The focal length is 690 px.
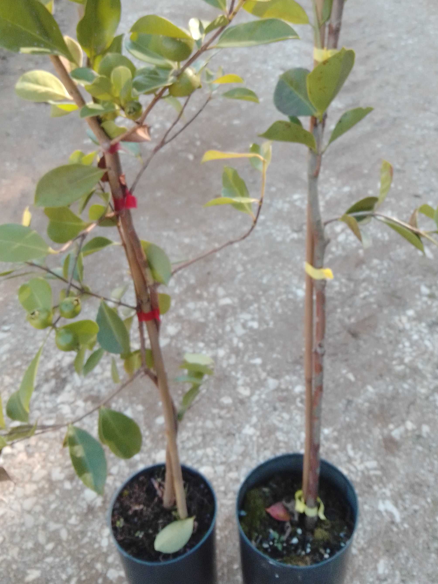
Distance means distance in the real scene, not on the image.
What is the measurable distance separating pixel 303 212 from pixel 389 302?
598mm

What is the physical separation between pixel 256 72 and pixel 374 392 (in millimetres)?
2155

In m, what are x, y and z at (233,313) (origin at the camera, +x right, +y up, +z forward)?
(0.05, -0.07, 2.37)

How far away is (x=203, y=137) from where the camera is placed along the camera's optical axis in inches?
125

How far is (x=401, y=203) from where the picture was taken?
2722 millimetres

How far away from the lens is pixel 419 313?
90.1 inches

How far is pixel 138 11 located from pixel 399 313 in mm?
2962

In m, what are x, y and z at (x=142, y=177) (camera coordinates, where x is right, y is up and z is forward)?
(-0.35, 0.52, 3.13)

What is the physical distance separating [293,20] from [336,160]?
223cm

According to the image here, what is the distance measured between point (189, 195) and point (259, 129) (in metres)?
0.56

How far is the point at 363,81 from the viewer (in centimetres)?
348

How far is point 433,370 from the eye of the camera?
2.12 meters

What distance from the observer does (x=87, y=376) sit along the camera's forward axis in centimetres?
222

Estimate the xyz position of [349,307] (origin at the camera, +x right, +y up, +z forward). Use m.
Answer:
(0.45, -0.05, 2.35)

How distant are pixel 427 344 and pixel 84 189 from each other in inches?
63.1

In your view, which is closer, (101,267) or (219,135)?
(101,267)

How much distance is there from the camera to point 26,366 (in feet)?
7.34

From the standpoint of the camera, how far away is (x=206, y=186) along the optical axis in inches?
115

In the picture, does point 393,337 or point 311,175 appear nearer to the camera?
point 311,175

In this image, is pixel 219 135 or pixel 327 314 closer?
pixel 327 314

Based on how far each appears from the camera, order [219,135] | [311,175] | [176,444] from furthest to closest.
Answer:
[219,135] > [176,444] > [311,175]

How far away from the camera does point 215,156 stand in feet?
3.23

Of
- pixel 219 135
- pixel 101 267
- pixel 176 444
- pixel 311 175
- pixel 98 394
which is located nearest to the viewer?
pixel 311 175
